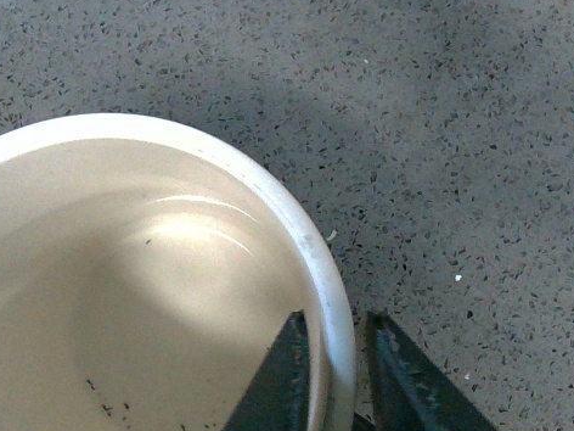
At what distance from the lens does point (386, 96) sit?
0.197 m

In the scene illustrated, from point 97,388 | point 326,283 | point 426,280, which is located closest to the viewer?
point 326,283

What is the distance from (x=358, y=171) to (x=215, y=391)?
0.320ft

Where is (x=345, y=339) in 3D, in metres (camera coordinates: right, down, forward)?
(0.011, 0.023, 0.090)

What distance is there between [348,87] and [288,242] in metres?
0.121

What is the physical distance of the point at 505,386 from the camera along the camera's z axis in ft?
0.585

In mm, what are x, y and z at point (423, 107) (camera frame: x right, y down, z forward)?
(55, -44, 197)

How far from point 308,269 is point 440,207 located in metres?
0.113

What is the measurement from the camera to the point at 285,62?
7.77 inches

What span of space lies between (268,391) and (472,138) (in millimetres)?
155

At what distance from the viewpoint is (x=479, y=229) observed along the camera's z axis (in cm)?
18.9

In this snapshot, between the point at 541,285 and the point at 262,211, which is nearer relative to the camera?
the point at 262,211

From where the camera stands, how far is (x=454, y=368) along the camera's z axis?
0.179 meters

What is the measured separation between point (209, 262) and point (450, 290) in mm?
91

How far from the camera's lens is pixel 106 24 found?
0.195 metres

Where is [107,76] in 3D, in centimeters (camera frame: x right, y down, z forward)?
(-7.2, -5.6, 19.1)

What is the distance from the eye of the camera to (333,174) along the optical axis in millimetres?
190

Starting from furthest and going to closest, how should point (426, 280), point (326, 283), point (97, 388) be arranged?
point (426, 280) > point (97, 388) > point (326, 283)

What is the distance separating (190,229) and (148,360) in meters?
0.047

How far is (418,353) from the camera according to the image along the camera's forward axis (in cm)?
8.4

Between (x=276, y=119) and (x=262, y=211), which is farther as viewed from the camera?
(x=276, y=119)

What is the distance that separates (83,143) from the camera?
0.097 m

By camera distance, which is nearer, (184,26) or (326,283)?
(326,283)
